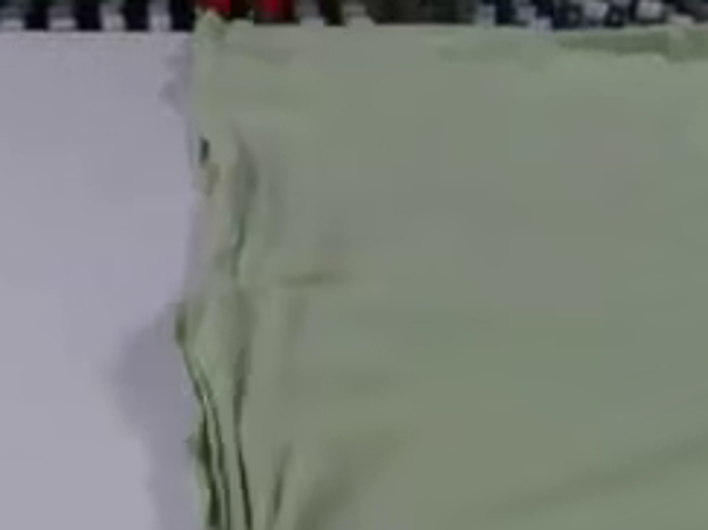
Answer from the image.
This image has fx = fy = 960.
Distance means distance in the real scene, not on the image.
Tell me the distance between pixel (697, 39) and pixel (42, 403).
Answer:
45.0 cm
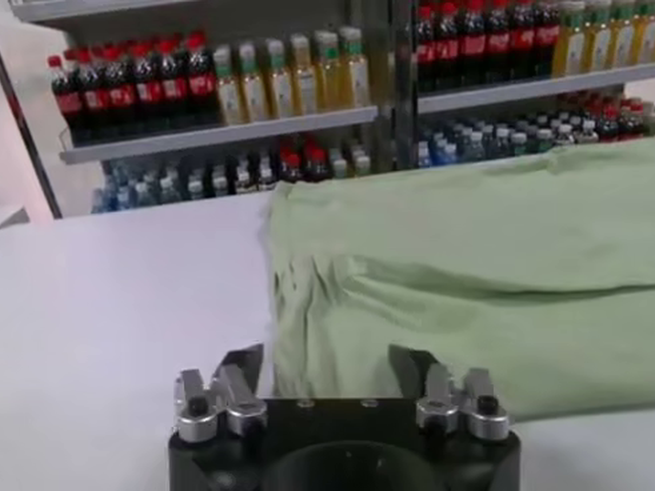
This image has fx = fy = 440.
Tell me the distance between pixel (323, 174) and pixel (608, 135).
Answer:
86.4 cm
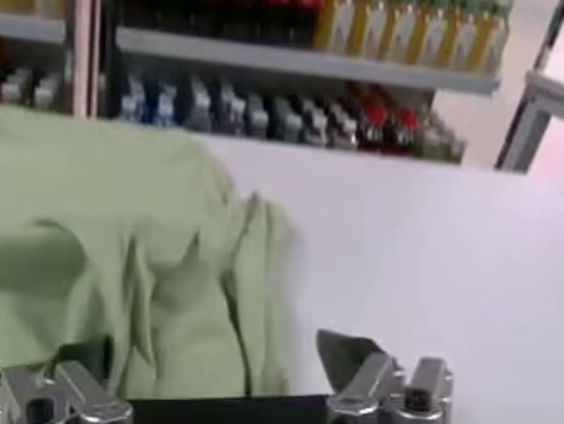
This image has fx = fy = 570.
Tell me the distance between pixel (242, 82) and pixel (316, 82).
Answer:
19.5 cm
